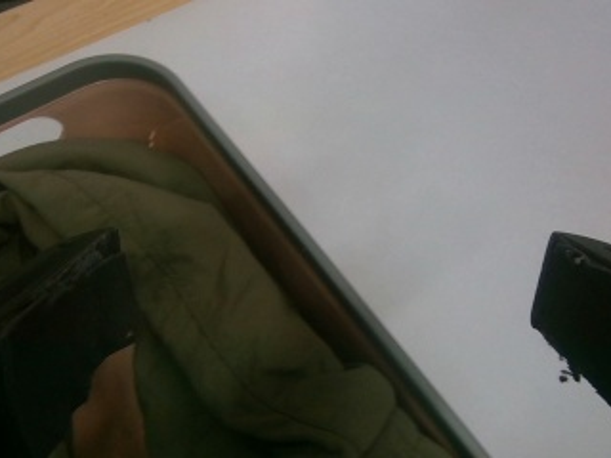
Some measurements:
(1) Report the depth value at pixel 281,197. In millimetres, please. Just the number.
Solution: 266
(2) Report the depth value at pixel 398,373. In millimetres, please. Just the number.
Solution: 230
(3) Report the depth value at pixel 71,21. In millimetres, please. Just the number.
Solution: 338
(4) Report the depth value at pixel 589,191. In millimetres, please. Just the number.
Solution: 287
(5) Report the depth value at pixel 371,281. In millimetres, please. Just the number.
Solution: 249
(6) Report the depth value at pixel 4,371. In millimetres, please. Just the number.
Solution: 54
